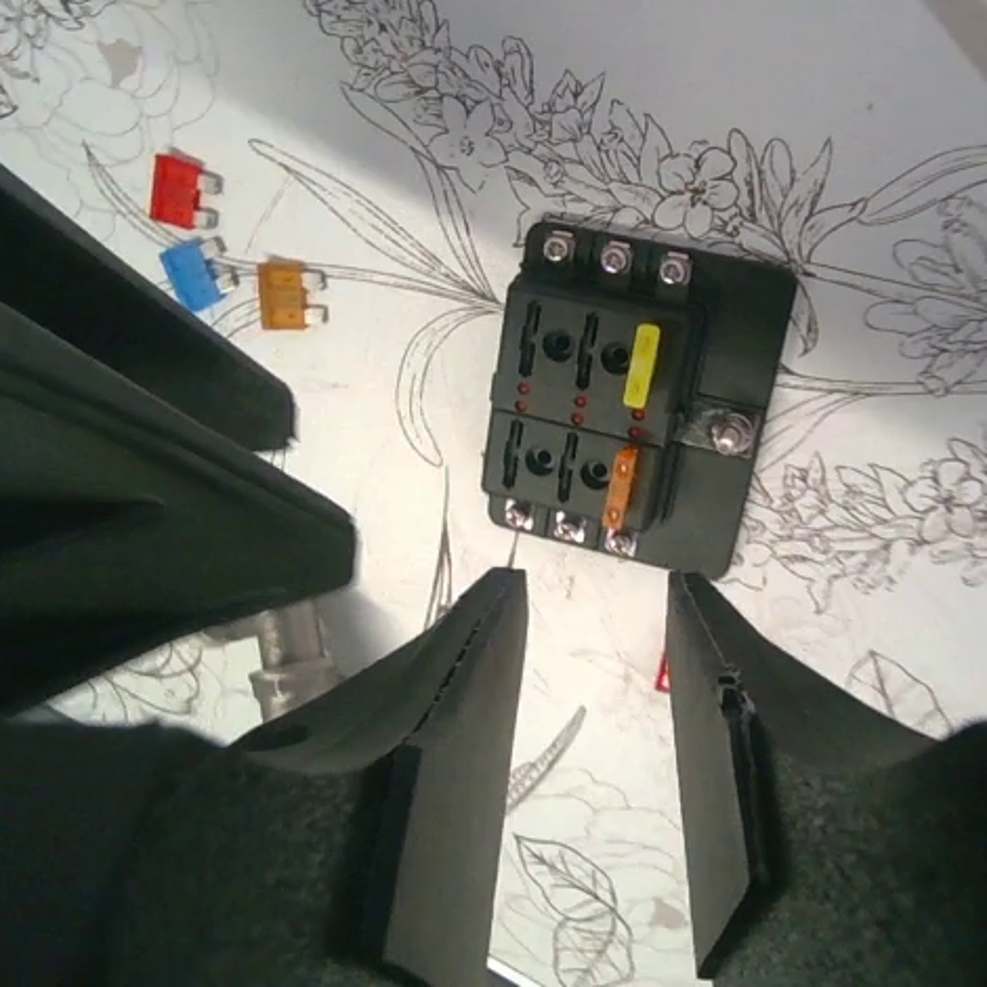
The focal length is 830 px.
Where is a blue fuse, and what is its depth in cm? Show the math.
Location: (202, 284)
Opposite edges: (188, 242), (212, 303)
Apparent size = sqrt((212 - 188)**2 + (303 - 242)**2) = 66 px
Physical size ~ 1.8 cm
Distance = focal length * physical size / apparent size = 830 * 1.8 / 66 = 22.6 cm
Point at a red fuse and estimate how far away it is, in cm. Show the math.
Location: (183, 183)
Opposite edges: (182, 225), (189, 158)
Apparent size = sqrt((189 - 182)**2 + (225 - 158)**2) = 67 px
Physical size ~ 1.9 cm
Distance = focal length * physical size / apparent size = 830 * 1.9 / 67 = 23.5 cm
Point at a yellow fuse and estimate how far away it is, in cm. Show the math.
Location: (649, 337)
Opposite edges: (634, 409), (650, 324)
Apparent size = sqrt((650 - 634)**2 + (409 - 324)**2) = 86 px
Physical size ~ 2.0 cm
Distance = focal length * physical size / apparent size = 830 * 2.0 / 86 = 19.3 cm
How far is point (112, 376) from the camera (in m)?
0.102
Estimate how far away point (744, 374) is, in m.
0.210
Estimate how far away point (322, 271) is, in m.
0.235
